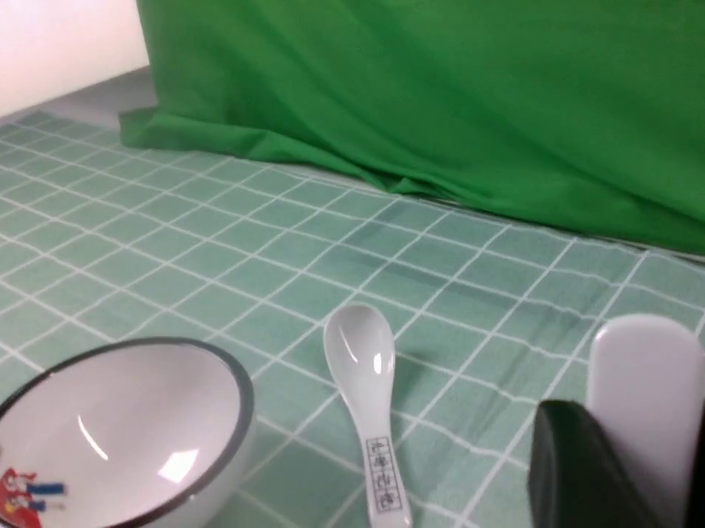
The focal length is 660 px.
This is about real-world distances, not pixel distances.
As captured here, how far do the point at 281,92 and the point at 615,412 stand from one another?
53.7 cm

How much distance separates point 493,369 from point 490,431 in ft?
0.143

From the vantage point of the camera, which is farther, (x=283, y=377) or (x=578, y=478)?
(x=283, y=377)

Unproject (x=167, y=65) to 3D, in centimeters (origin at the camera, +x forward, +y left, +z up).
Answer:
(67.5, 18.3, 19.7)

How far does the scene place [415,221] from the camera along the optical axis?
1.622 feet

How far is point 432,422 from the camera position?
0.322m

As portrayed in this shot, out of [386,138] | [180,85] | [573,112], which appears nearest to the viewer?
[573,112]

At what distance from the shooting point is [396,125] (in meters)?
0.532

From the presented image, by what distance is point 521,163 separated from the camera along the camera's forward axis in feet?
1.558

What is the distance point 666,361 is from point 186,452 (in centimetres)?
23.4

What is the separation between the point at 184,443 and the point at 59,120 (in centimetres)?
60.2

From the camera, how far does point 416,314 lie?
0.397 meters

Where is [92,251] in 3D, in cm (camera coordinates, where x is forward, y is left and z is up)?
(50.9, 19.4, 0.9)

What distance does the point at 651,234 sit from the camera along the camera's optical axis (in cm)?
42.6

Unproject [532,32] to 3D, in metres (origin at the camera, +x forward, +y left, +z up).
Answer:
(0.428, -0.116, 0.149)

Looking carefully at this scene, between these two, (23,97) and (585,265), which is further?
(23,97)

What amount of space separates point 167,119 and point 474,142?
1.049 feet

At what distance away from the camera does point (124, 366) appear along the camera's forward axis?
1.036ft

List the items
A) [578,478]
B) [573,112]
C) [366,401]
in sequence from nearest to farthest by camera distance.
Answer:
[578,478] < [366,401] < [573,112]

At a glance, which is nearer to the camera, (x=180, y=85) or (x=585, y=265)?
(x=585, y=265)

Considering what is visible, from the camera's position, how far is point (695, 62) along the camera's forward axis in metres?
0.378

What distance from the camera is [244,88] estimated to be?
0.630m

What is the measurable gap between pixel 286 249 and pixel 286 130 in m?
0.174
